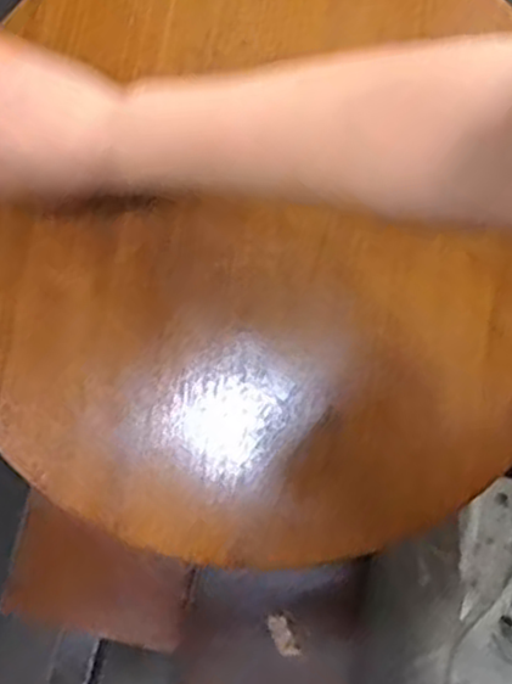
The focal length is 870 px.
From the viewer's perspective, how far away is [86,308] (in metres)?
0.522

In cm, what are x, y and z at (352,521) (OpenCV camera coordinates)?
(5.5, 10.3, 51.3)

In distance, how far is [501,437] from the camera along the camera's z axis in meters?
0.518

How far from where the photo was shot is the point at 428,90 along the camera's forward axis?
1.206 feet

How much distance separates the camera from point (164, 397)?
0.520 meters

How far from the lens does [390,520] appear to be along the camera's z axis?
515 mm

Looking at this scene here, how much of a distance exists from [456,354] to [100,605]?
28.7 cm

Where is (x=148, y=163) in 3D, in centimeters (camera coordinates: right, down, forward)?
(-5.6, -9.3, 44.9)

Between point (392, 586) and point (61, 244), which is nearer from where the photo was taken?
point (61, 244)

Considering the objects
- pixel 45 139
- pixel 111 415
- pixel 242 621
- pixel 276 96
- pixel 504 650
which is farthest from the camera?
pixel 504 650

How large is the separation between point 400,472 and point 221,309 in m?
0.143

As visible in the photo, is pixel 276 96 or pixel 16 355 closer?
pixel 276 96

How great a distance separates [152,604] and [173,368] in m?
0.175

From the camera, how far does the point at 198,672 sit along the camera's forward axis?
23.09 inches

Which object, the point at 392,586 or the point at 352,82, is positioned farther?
the point at 392,586

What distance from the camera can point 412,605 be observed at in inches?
36.11

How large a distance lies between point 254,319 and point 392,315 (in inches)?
3.26

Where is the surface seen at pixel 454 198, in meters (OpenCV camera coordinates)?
(0.090, -0.065, 0.390)

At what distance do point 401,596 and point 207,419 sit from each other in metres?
0.486

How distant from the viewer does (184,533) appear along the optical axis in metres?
0.504

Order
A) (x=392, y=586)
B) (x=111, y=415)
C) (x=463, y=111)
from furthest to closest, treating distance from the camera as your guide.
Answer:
(x=392, y=586) → (x=111, y=415) → (x=463, y=111)

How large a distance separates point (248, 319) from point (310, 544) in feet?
0.442

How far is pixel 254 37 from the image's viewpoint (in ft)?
1.762
